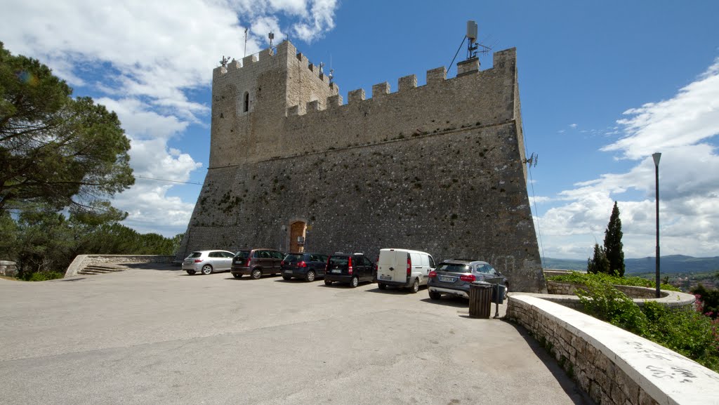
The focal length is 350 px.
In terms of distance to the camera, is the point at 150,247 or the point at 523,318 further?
the point at 150,247

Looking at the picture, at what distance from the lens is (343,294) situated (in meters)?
11.2

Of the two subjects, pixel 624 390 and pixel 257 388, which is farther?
pixel 257 388

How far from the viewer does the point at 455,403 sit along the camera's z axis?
142 inches

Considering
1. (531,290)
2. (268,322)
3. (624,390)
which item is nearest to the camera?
(624,390)

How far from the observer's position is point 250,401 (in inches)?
135

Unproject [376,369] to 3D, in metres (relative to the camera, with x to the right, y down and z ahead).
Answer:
(0.22, 2.15, 4.44)

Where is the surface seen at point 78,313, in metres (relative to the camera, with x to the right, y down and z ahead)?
(-5.92, 2.34, 7.30)

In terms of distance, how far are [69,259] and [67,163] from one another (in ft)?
39.9

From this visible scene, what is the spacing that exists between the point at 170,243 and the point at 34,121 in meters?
20.9

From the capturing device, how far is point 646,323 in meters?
6.09

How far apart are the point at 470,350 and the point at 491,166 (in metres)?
11.2

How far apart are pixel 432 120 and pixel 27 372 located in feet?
53.6

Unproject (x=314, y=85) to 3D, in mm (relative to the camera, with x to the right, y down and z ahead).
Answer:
(-3215, -8404, 24922)

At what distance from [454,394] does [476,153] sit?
13338 millimetres

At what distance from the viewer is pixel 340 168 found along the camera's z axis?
64.0ft

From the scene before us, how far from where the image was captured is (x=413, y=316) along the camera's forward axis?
7930mm

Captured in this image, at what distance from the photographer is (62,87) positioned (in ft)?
48.4

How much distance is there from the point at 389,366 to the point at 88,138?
1690 centimetres

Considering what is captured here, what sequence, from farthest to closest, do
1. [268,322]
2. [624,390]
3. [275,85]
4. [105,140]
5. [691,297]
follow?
[275,85], [105,140], [691,297], [268,322], [624,390]

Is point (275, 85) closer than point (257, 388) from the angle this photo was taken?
No

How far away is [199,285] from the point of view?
1283 cm

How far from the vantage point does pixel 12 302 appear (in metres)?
8.45
